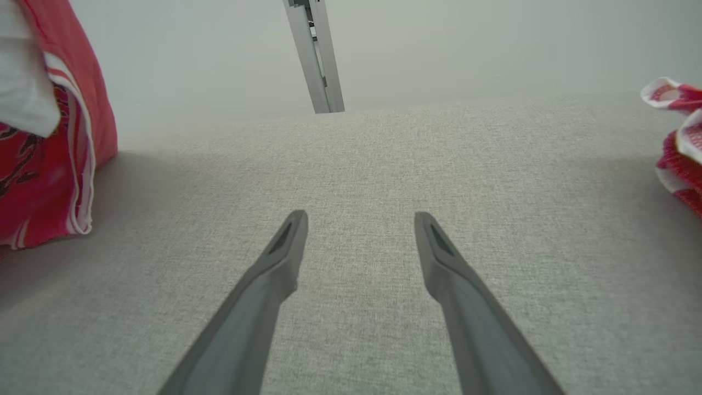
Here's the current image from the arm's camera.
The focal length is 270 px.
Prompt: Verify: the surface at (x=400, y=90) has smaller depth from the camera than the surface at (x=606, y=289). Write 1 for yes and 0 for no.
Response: 0

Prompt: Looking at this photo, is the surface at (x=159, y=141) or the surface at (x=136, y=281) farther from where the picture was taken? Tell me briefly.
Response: the surface at (x=159, y=141)

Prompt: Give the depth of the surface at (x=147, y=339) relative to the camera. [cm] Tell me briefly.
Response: Somewhere near 15.2 cm.

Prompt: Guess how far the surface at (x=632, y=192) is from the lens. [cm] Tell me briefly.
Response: 17.3 cm from the camera.

